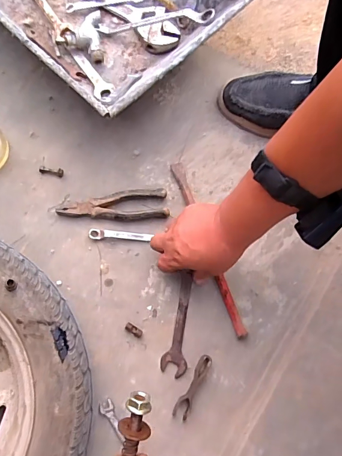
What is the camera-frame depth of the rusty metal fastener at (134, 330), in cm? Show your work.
Edge pixels: (125, 325), (142, 336)
True span parallel to the image plane ≈ 2.9 cm
Span in pixels = √((142 − 125)² + (336 − 325)²) = 20 px
Focal length ≈ 370 px
Distance = focal length × true span ÷ span in pixels = 370 × 2.9 ÷ 20 = 53.6 cm
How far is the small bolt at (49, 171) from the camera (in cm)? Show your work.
Edge pixels: (39, 168), (63, 174)
True span parallel to the image plane ≈ 4.0 cm
Span in pixels = √((63 − 39)² + (174 − 168)²) = 25 px
Distance = focal length × true span ÷ span in pixels = 370 × 4.0 ÷ 25 = 59.2 cm
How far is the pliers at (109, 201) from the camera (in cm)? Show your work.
Edge pixels: (54, 210), (163, 199)
True span parallel to the image plane ≈ 16.6 cm
Span in pixels = √((163 − 54)² + (210 − 199)²) = 110 px
Distance = focal length × true span ÷ span in pixels = 370 × 16.6 ÷ 110 = 55.8 cm
